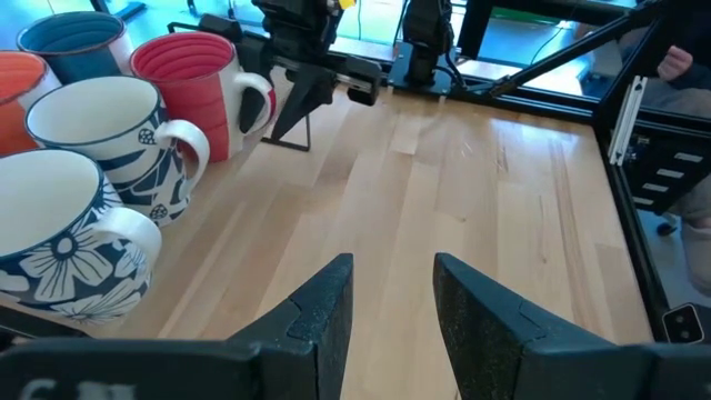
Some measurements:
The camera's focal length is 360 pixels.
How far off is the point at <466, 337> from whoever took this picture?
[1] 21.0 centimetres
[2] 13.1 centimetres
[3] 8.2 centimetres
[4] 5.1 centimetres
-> [3]
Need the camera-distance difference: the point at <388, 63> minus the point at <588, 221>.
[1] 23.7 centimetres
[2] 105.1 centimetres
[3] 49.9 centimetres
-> [1]
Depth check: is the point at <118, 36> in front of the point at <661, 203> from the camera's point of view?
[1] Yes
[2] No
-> [1]
